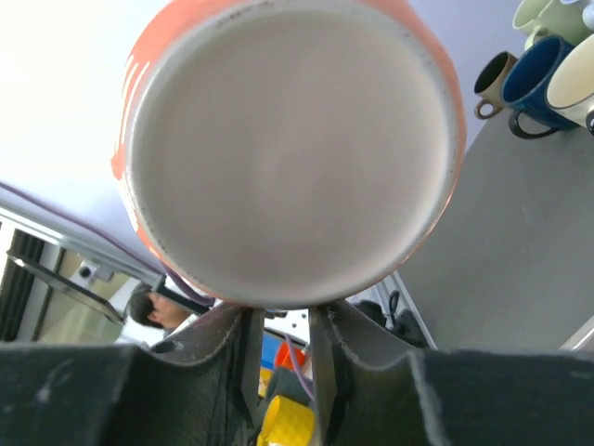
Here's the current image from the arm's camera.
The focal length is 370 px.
What's the 3D distance the point at <451, 15> to the point at <221, 151>? Roughly is fine. Say it as you would aloud.
seventy-two centimetres
How far away from the viewer does the point at <246, 354> sit? Roughly is fine. Say it as you would aloud.
nine centimetres
Need to know if the point at <71, 198> is further from the camera than the point at <95, 324>.
no
Give me the range from the camera to the point at <221, 151>. Roughly is fine. Say it as you would aloud.
eight centimetres
Quick one: depth of the point at <57, 116>? Roughly is fine. Say it as you would aloud.
seventy centimetres
